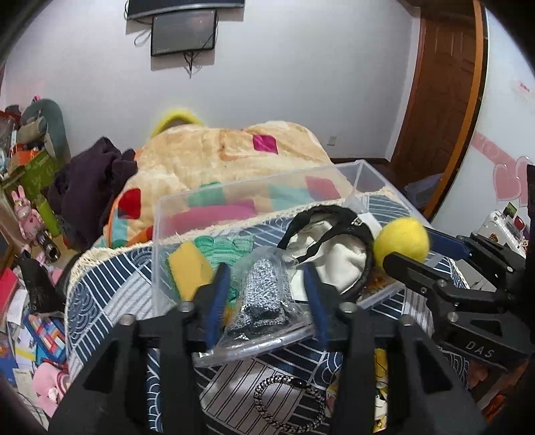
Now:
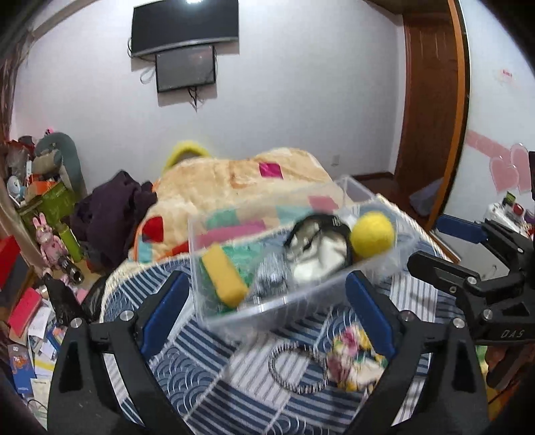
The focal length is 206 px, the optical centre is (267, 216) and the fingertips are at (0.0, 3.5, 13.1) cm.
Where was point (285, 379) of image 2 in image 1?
[273, 413]
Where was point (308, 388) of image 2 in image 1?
[301, 427]
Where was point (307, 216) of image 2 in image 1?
[312, 206]
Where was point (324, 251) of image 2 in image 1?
[335, 260]
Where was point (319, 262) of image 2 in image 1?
[326, 272]
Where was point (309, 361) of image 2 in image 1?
[303, 395]
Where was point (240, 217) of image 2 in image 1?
[227, 194]
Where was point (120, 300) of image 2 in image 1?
[82, 295]
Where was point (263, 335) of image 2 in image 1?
[248, 360]
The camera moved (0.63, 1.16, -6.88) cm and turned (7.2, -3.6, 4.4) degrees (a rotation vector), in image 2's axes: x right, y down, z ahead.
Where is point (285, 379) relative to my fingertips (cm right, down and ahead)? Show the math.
In image 1: (273, 413)
Lens distortion: too large to triangulate
Depth ~ 15.7 cm
Right of the camera ~ 1.8 cm
Down from the camera ~ 16.2 cm
From the fingertips = (right, down, depth) - fingertips = (1.8, 16.2, 15.7) - (0.0, 3.5, 13.1) = (1.8, 12.7, 2.6) cm
If I closed now, would that point be between the fingertips? no
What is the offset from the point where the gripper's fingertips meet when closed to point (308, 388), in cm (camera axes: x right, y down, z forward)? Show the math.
In image 1: (301, 427)
Lens distortion: too large to triangulate
Depth ~ 14.5 cm
Right of the camera ~ 4.0 cm
Down from the camera ~ 16.8 cm
From the fingertips = (right, down, depth) - fingertips = (4.0, 16.8, 14.5) - (0.0, 3.5, 13.1) = (4.0, 13.3, 1.4) cm
If I closed now, would that point be between the fingertips? no
